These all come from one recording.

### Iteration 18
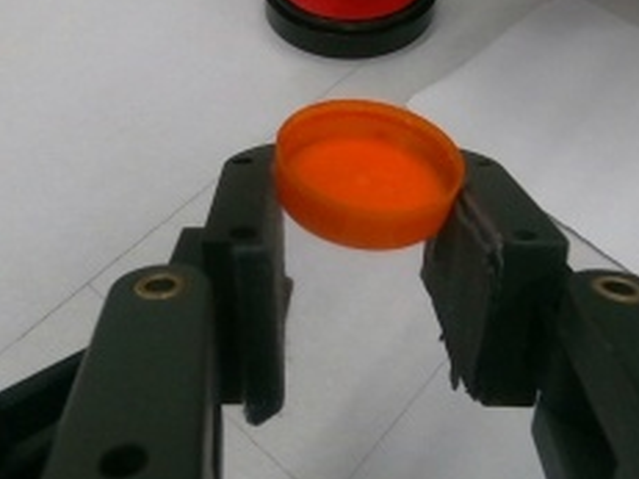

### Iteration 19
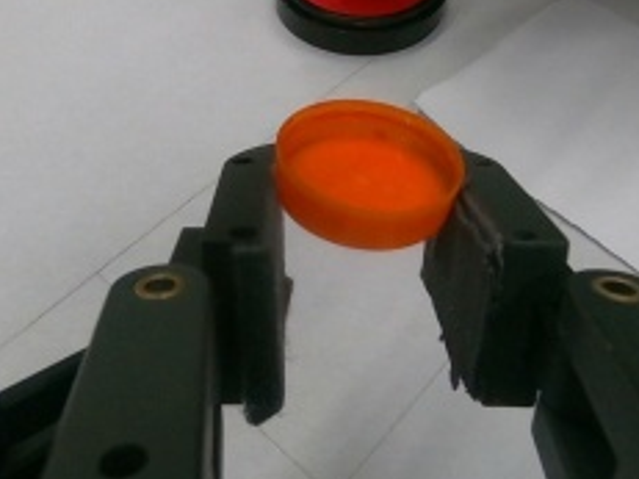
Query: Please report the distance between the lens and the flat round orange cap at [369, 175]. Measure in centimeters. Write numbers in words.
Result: ten centimetres
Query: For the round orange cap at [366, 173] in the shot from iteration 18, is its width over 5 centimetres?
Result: no
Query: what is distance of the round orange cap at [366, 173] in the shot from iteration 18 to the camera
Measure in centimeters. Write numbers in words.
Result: eleven centimetres
